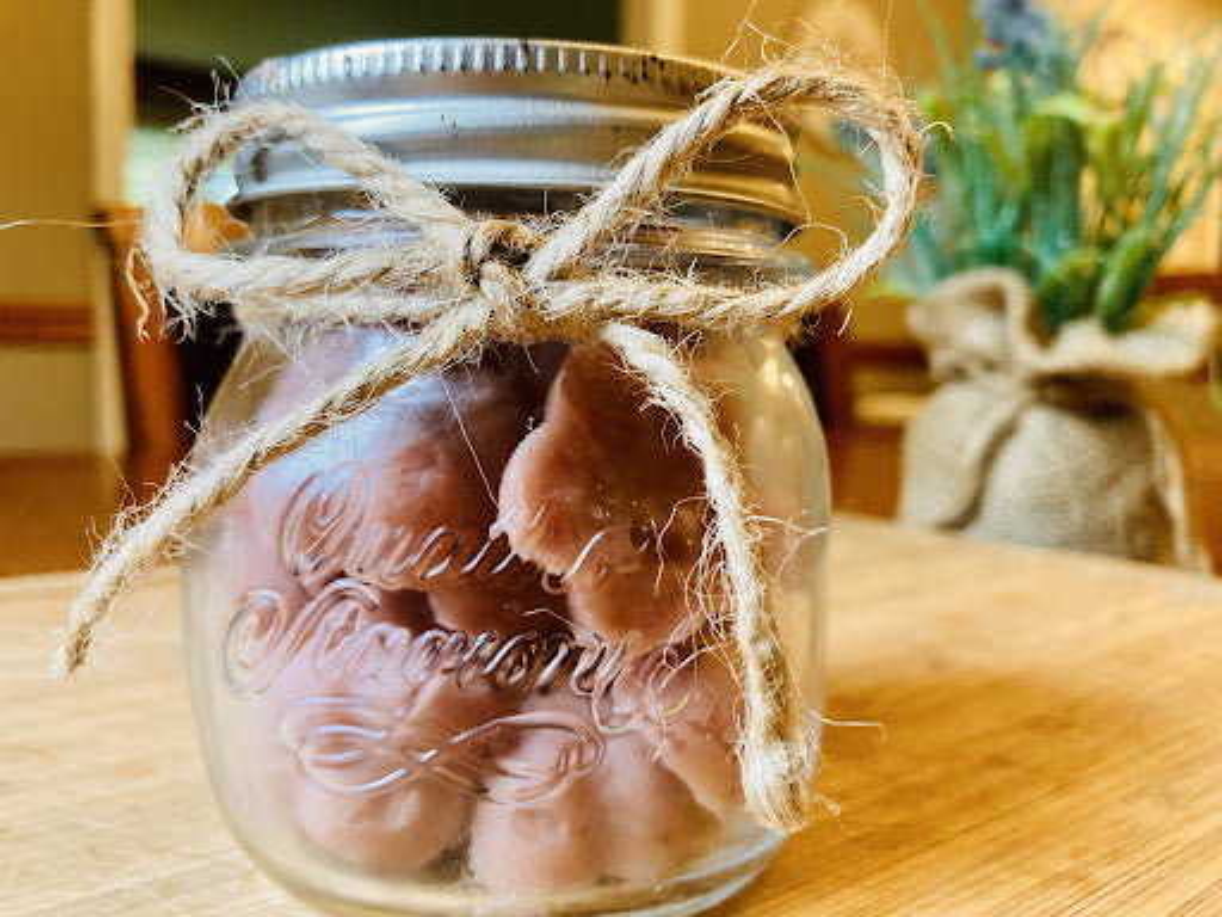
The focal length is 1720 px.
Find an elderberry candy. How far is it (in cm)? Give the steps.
Pixel: (397, 483)
Edge pixels: (230, 517), (535, 419)
Apparent span = sqrt((535 - 230)^2 + (517 - 419)^2) = 320 px
True span: about 4.1 cm
Depth = focal length * true span / apparent span = 1720 * 4.1 / 320 = 22.0 cm
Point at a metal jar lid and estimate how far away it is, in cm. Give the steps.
Pixel: (507, 120)
Edge pixels: (239, 101), (788, 139)
Apparent span = sqrt((788 - 239)^2 + (139 - 101)^2) = 550 px
True span: about 7.0 cm
Depth = focal length * true span / apparent span = 1720 * 7.0 / 550 = 21.9 cm
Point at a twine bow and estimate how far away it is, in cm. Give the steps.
Pixel: (519, 309)
Edge pixels: (168, 302), (862, 280)
Apparent span = sqrt((862 - 168)^2 + (302 - 280)^2) = 694 px
True span: about 8.5 cm
Depth = focal length * true span / apparent span = 1720 * 8.5 / 694 = 21.1 cm
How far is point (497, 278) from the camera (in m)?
0.21
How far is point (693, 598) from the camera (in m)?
0.22
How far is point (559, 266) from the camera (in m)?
0.21
